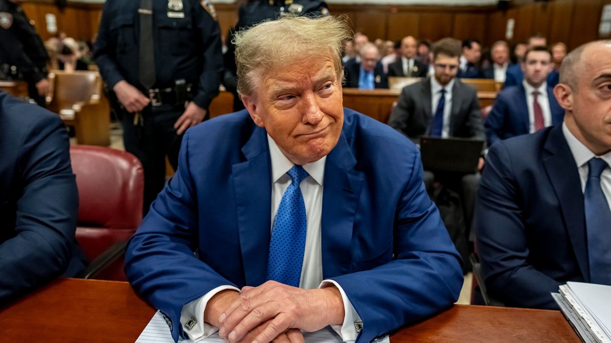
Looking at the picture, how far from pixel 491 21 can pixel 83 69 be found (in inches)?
460

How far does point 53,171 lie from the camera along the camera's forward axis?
1.33m

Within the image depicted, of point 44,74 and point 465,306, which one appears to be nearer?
point 465,306

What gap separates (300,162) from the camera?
49.1 inches

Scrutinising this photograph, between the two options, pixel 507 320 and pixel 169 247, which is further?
pixel 169 247

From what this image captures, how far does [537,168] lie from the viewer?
1.49m

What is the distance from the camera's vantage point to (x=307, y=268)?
1248mm

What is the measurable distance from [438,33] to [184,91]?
13.6 metres

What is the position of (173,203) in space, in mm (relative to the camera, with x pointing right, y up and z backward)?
(-367, -90, -1262)

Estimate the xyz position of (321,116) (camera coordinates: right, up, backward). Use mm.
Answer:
(39, 135, -1108)

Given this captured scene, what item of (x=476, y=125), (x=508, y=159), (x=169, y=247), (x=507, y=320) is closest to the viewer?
(x=507, y=320)

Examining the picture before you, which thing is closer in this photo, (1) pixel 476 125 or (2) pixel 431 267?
(2) pixel 431 267

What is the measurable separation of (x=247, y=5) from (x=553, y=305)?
2431 mm

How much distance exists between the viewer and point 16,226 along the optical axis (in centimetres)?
125

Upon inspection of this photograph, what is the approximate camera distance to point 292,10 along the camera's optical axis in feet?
9.02

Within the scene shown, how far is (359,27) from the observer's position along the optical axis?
584 inches

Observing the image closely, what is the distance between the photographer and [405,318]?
3.25ft

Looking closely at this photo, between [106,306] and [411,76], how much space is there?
789cm

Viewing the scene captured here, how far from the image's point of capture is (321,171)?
126 centimetres

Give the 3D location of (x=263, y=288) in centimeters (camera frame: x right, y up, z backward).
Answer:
(-9, -25, -97)

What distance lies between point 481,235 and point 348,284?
74 cm

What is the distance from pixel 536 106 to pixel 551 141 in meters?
2.72

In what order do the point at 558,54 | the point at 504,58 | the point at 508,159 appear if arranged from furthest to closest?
the point at 504,58, the point at 558,54, the point at 508,159
